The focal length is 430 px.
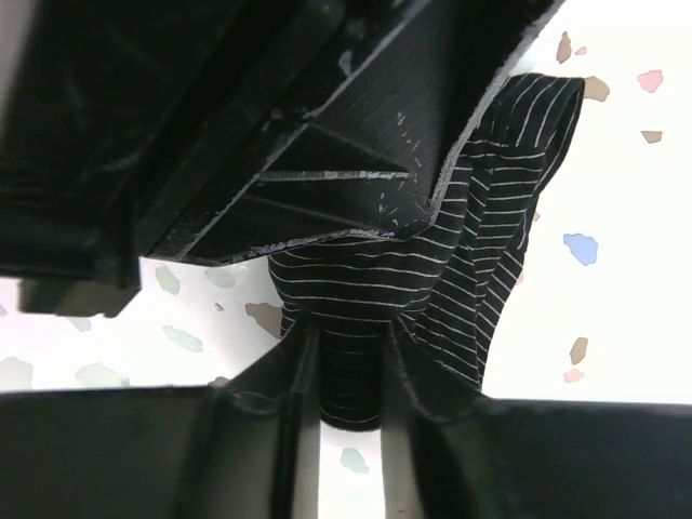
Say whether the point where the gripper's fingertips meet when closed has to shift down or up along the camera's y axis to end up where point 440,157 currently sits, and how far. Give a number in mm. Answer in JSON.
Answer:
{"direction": "up", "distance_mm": 41}

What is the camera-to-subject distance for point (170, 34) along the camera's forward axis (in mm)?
29

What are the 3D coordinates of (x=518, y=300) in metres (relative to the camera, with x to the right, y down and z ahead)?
(0.068, 0.014, 0.177)

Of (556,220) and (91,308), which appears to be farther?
(556,220)

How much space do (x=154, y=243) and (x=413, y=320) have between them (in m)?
0.094

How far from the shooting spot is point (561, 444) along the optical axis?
0.031m

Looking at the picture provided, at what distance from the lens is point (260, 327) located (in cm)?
16.5

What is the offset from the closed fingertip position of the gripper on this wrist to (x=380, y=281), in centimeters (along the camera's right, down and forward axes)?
(0.9, -1.3, -2.4)

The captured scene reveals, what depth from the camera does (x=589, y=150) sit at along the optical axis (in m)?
0.162

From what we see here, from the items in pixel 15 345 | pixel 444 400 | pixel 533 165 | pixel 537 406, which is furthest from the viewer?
pixel 15 345

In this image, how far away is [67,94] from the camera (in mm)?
31

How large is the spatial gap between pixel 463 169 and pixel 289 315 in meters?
0.070

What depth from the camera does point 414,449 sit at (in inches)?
2.70

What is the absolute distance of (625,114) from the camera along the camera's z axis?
0.159 m

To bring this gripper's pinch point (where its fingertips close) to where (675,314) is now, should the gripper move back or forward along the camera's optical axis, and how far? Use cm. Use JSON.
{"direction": "forward", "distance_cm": 4.1}

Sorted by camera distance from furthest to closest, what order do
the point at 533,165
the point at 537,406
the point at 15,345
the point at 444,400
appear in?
the point at 15,345
the point at 533,165
the point at 444,400
the point at 537,406

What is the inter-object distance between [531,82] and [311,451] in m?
0.126

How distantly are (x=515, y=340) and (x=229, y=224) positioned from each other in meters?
0.146

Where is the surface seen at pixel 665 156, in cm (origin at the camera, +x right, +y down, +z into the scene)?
(12.3, -4.4, 16.7)

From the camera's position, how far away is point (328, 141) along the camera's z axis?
0.233ft

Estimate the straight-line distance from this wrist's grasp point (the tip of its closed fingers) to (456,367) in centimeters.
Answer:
4.1

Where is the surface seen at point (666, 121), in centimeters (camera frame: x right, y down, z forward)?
(12.1, -5.6, 16.3)

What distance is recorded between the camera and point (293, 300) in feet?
0.430

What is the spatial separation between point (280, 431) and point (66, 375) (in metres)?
0.137

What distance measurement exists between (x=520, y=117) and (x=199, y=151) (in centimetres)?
11.1

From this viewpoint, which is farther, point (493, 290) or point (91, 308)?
point (493, 290)

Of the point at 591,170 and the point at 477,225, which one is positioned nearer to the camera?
the point at 477,225
